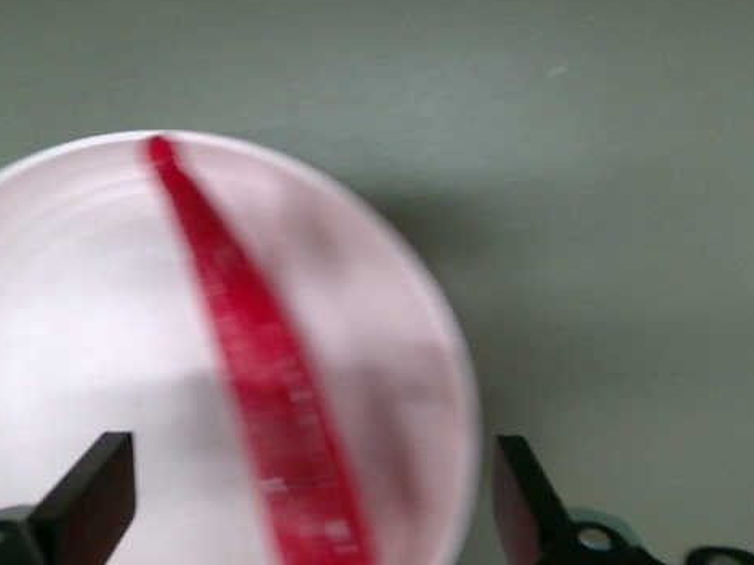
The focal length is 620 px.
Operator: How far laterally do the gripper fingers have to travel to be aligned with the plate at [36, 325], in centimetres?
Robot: 10.0 cm left
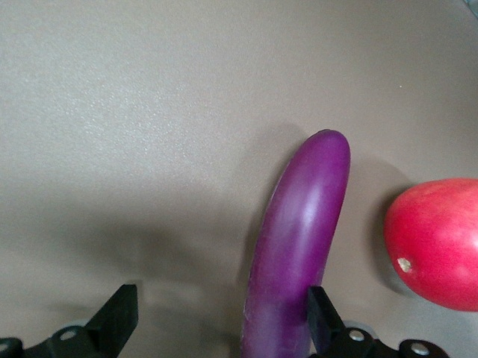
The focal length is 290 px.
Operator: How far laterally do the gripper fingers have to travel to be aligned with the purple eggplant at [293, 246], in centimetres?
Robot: 3.6 cm right
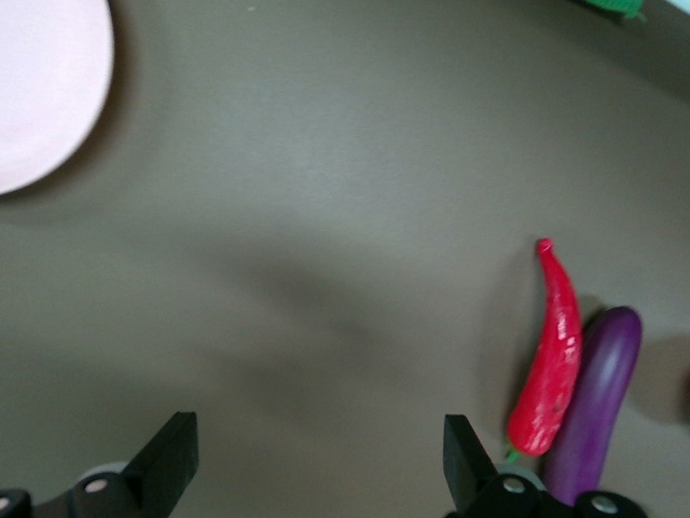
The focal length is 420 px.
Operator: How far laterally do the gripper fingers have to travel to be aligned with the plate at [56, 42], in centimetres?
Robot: 17.4 cm left
